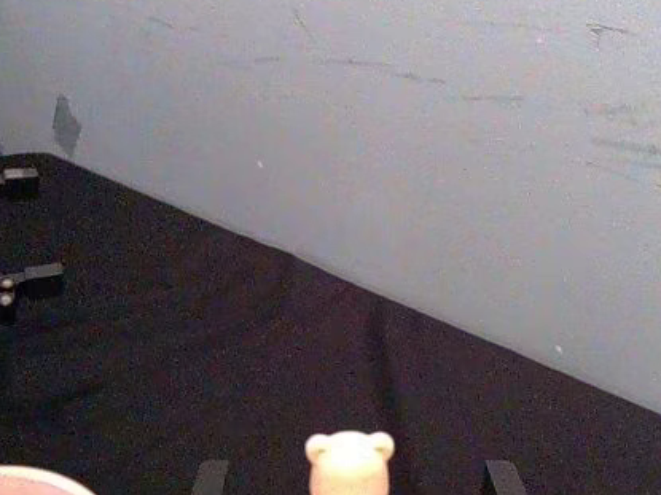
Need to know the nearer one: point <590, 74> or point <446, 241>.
point <590, 74>
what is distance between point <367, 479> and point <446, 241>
~33.8 cm
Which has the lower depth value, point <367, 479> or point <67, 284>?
point <367, 479>
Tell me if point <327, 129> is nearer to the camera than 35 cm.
nope
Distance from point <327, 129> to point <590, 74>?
~20.6 cm
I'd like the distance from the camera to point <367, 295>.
~50.6 cm
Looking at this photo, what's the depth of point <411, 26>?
~41.9 cm
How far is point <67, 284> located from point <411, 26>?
~34.0 cm
